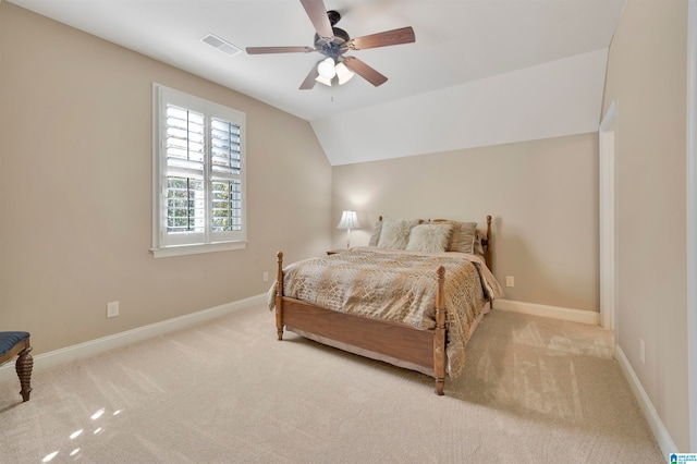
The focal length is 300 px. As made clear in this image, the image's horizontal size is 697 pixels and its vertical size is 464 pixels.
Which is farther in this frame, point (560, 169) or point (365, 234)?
point (365, 234)

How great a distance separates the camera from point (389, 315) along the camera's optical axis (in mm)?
2152

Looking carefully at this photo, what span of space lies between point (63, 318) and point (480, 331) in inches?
144

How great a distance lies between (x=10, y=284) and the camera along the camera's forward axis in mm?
2109

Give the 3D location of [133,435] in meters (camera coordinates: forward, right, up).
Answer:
(1.57, -1.14, -1.08)

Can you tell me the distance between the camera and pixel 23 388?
186 centimetres

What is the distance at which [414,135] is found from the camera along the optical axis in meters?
4.12

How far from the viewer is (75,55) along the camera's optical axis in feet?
7.87

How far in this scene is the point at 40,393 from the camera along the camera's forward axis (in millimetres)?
1935

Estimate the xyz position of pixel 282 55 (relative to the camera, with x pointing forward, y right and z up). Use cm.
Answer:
(273, -61, 163)

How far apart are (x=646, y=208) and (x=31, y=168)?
4067mm

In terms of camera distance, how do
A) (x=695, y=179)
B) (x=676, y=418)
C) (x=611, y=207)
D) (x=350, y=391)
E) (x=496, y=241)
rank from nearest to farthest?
(x=695, y=179), (x=676, y=418), (x=350, y=391), (x=611, y=207), (x=496, y=241)

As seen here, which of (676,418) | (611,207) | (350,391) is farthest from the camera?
(611,207)

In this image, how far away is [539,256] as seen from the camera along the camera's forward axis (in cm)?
350

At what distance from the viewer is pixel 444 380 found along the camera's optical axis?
2.06 meters

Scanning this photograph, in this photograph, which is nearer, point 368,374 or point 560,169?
point 368,374

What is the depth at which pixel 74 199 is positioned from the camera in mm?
2391

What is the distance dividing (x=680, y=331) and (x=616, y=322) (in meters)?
1.35

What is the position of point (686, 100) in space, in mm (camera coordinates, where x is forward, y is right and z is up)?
(1205, 1375, 533)

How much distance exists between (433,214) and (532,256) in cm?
130

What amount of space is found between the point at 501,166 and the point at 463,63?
1.41 m

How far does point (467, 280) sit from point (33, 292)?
339 cm

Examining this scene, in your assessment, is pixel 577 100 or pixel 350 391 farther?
pixel 577 100
